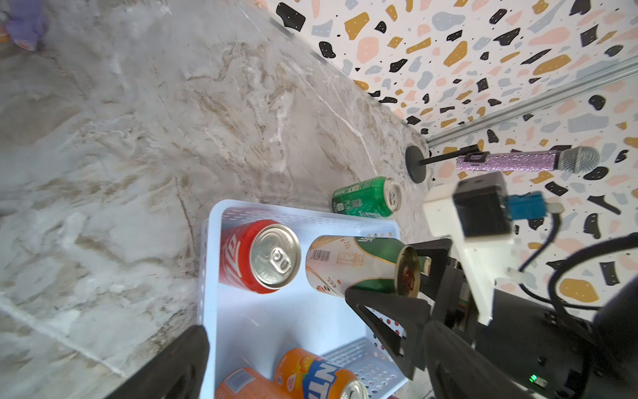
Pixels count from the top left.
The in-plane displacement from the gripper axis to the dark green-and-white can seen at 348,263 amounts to 0.03 m right and 0.06 m down.
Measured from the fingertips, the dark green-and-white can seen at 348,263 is 0.13 m away.
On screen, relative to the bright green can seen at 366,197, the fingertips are lower.
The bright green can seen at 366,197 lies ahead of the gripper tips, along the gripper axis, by 0.27 m.
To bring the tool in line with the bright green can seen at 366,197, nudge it right.
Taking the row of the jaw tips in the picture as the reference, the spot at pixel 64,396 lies below it.
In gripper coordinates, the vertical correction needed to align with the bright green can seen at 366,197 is 0.06 m down.
